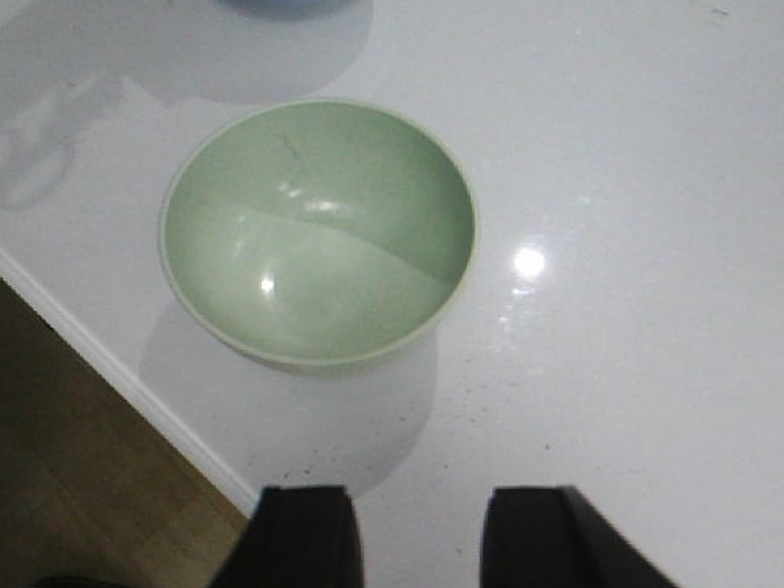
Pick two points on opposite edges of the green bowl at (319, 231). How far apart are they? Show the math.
Real size ≈ 12.9 cm
Edges: (162, 233), (474, 233)
Size in pixels = 474 − 162 = 312 px
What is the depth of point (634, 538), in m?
0.332
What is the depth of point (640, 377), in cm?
36.5
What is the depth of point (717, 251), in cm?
39.8
